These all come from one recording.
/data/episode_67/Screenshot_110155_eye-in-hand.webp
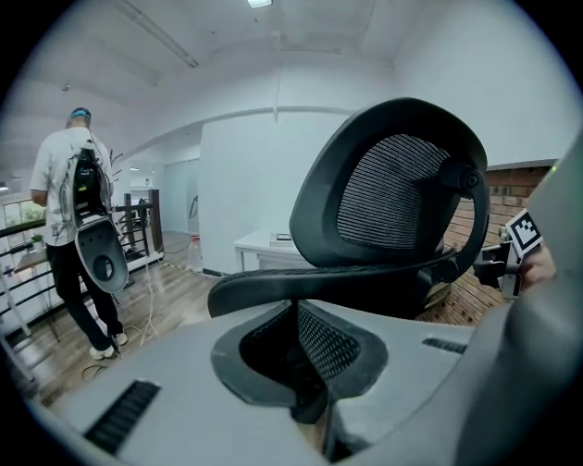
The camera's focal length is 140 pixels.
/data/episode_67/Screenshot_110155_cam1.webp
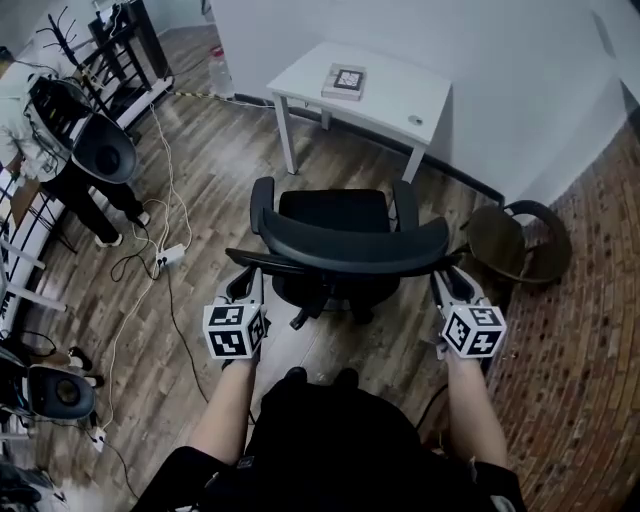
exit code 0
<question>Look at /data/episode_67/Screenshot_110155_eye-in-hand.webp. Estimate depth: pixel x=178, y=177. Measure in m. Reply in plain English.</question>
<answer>Estimated at 3.70 meters.</answer>
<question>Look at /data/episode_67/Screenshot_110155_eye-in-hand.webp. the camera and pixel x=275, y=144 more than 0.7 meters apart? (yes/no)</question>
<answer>Yes</answer>
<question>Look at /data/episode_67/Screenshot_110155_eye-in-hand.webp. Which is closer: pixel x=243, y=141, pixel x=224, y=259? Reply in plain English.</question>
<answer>Pixel x=243, y=141 is in front.</answer>
